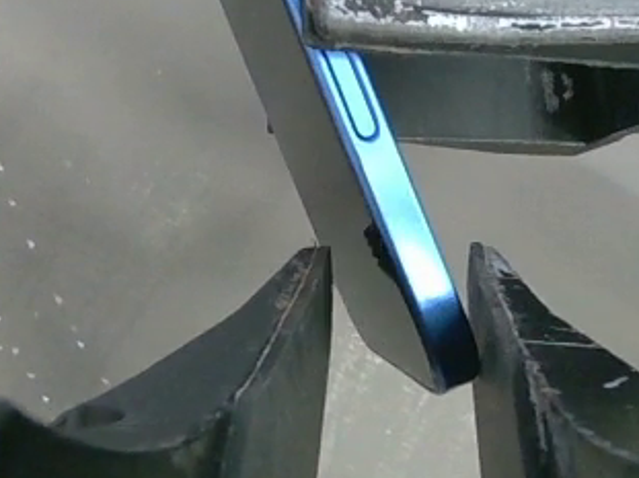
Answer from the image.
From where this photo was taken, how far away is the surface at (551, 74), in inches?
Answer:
7.7in.
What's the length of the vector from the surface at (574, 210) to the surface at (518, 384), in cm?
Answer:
27.5cm.
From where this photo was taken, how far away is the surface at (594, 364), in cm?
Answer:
9.0cm.
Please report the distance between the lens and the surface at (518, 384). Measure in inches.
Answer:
3.3in.
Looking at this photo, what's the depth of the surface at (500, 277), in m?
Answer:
0.123m.
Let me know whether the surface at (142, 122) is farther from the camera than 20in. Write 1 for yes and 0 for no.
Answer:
0
